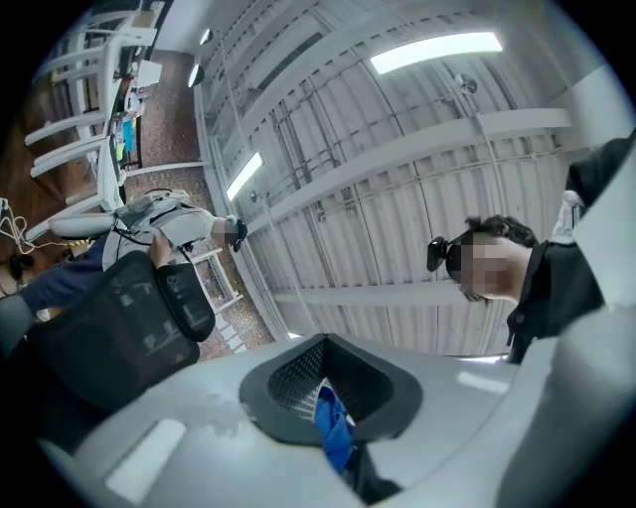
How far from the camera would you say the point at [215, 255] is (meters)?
2.150
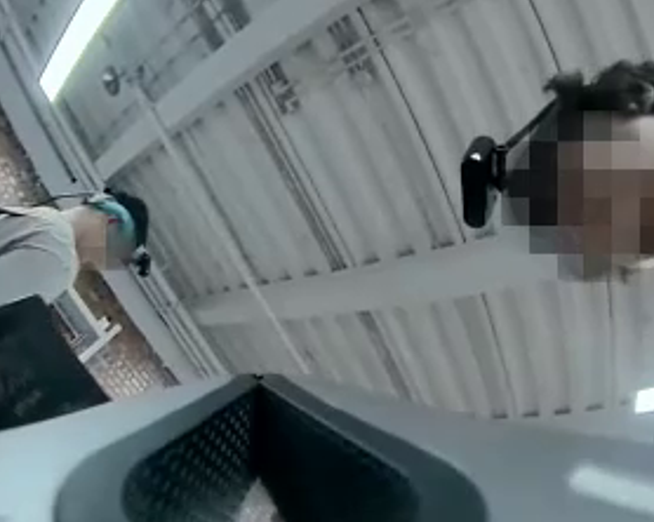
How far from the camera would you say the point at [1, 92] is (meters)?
1.915
